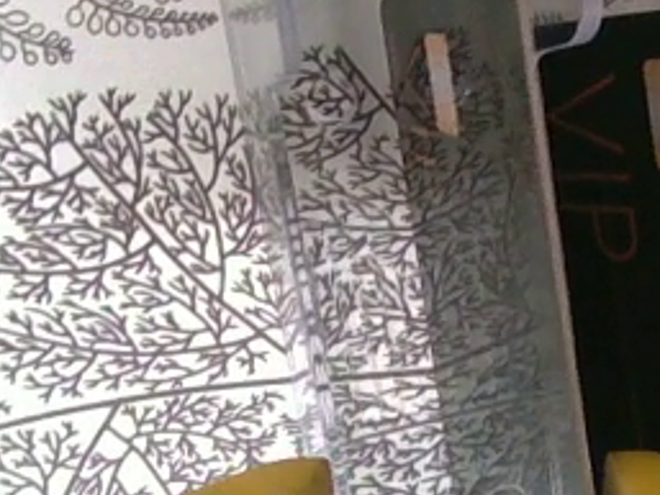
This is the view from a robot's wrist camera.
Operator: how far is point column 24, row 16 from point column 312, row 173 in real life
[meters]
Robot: Close to 0.041 m.
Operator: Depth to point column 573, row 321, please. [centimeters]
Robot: Around 10.8 cm.
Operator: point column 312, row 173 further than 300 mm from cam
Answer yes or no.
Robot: no
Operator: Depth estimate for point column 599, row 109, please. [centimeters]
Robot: Looks like 9.7 cm.
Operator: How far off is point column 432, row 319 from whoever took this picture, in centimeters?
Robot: That's 13.7 cm.
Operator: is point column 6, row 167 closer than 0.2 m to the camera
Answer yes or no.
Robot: yes
